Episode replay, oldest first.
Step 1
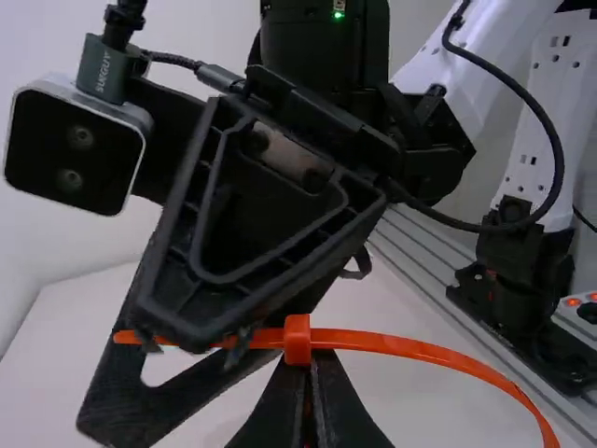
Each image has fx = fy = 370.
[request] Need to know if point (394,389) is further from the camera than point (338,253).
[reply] Yes
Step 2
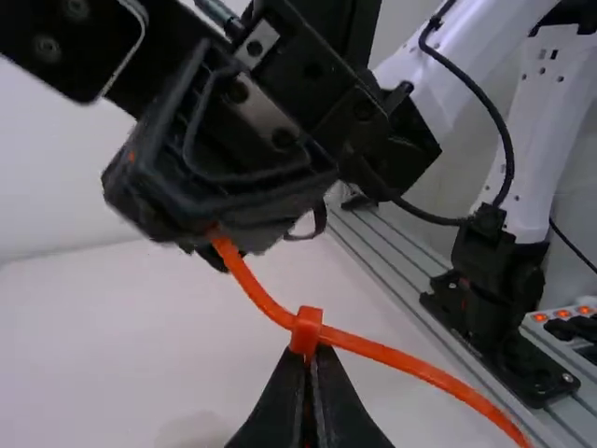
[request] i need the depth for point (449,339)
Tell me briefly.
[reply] Depth: 18.7 in.
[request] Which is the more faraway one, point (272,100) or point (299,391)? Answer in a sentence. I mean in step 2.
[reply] The farther one is point (272,100).
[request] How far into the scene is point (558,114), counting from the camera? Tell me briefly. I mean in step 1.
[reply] Depth: 13.0 in.
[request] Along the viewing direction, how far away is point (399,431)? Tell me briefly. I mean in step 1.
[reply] 15.6 in, roughly.
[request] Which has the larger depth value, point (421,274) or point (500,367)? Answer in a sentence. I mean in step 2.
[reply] Point (421,274) is more distant.
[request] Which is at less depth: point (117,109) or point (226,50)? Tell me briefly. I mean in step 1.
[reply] Point (117,109).
